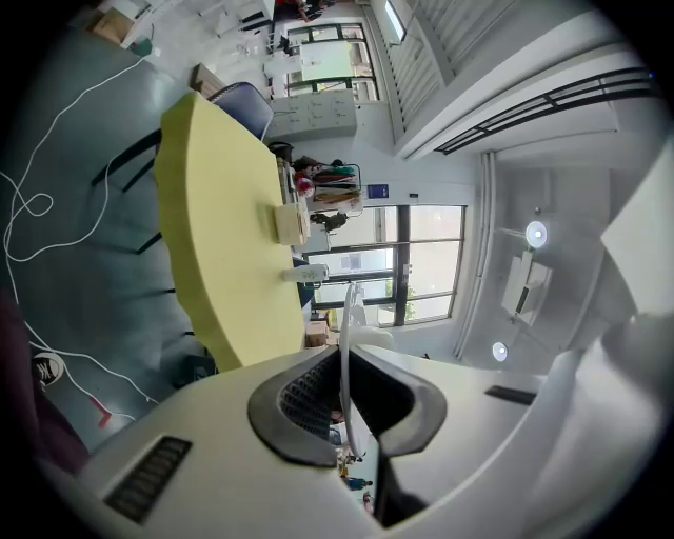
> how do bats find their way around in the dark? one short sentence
many bats make high-pitched sounds and listen for the echoes.
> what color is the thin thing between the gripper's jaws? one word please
white
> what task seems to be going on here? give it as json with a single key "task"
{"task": "handling an object with a gripper beside a table"}
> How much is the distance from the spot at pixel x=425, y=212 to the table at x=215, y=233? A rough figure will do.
about 4.3 m
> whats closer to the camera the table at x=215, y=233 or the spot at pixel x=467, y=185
the table at x=215, y=233
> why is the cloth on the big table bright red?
it's yellow-green, not red
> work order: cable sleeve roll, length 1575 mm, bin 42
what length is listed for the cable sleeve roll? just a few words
1575 mm
